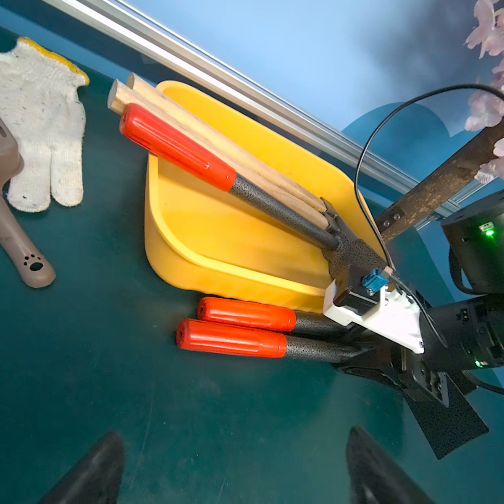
If this photo were mirrored left-to-right, would the flat dark blade at pixel x=447, y=419 then appear to the right of the small hoe at pixel x=231, y=338?
no
Turn this picture upside down. Is the flat dark blade at pixel x=447, y=419 then on the right or left of the small hoe at pixel x=231, y=338?
left
